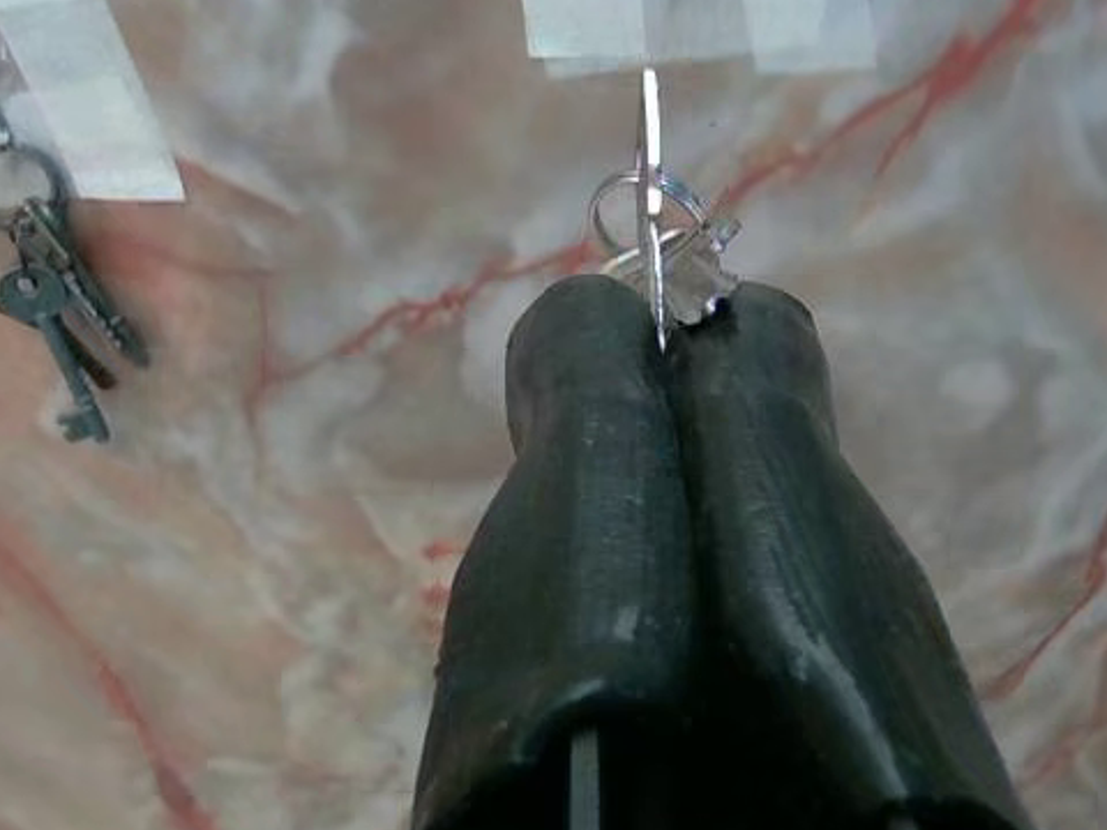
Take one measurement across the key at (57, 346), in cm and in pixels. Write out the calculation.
Physical span ~ 6.5 cm
Edge pixels: (16, 267), (106, 439)
Apparent span = sqrt((106 - 16)**2 + (439 - 267)**2) = 194 px
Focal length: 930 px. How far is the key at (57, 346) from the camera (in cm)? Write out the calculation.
Distance = focal length * physical span / apparent span = 930 * 6.5 / 194 = 31.2 cm
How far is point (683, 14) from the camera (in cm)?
26.0
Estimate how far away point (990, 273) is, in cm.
29.4
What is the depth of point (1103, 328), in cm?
30.2
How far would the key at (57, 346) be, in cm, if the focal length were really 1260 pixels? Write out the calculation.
Distance = focal length * physical span / apparent span = 1260 * 6.5 / 194 = 42.2 cm
